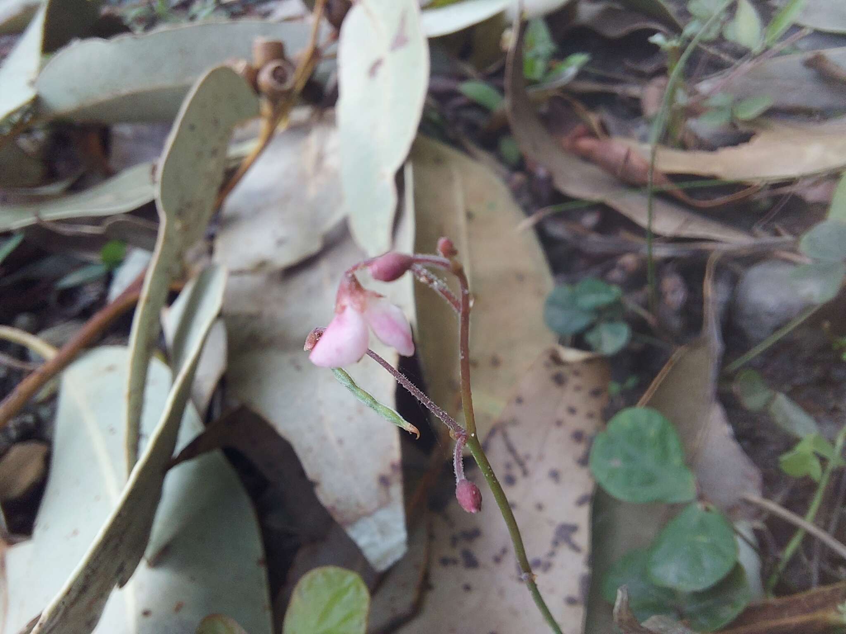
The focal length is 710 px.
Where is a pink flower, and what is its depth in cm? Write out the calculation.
Position in the image: (356, 326)
Edge pixels: (309, 355), (400, 309)
Size in pixels = √((400 - 309)² + (355 - 309)²) = 102 px
Real size ≈ 1.2 cm
Depth = focal length · real size / size in pixels = 710 · 1.2 / 102 = 8.4 cm
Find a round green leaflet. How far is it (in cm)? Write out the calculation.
Position in the image: (641, 459)
Edge pixels: (606, 429), (690, 500)
Size in pixels = √((690 - 606)² + (500 - 429)²) = 110 px
Real size ≈ 1.7 cm
Depth = focal length · real size / size in pixels = 710 · 1.7 / 110 = 11.0 cm
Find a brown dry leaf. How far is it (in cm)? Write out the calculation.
Position in the image: (317, 395)
Edge pixels: (276, 273), (386, 567)
Size in pixels = √((386 - 276)² + (567 - 273)²) = 314 px
Real size ≈ 5.1 cm
Depth = focal length · real size / size in pixels = 710 · 5.1 / 314 = 11.5 cm
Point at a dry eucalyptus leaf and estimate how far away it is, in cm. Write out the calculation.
Position in the image: (184, 209)
Edge pixels: (129, 462), (224, 67)
Size in pixels = √((224 - 129)² + (462 - 67)²) = 406 px
Real size ≈ 7.2 cm
Depth = focal length · real size / size in pixels = 710 · 7.2 / 406 = 12.6 cm
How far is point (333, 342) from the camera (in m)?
0.080
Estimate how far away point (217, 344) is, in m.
0.129
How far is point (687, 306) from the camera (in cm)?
12.6
